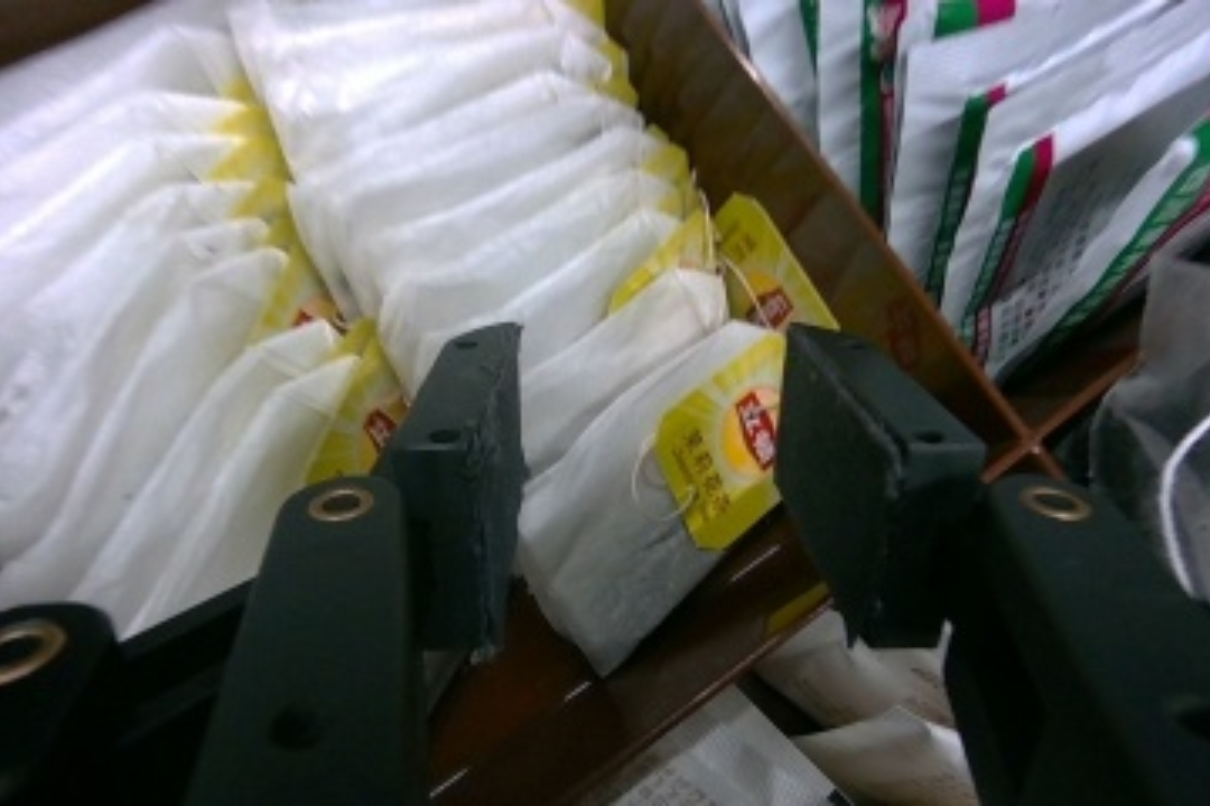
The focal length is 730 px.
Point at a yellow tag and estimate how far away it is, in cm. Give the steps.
Position in the image: (717, 428)
Edges: (715, 549), (720, 371)
Size in pixels = sqrt((720 - 715)^2 + (549 - 371)^2) = 178 px
Real size ≈ 2.9 cm
Distance from the camera = focal length * real size / size in pixels = 730 * 2.9 / 178 = 11.9 cm
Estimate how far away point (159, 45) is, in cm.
10.7
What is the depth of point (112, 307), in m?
0.097
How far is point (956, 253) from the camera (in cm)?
11.4
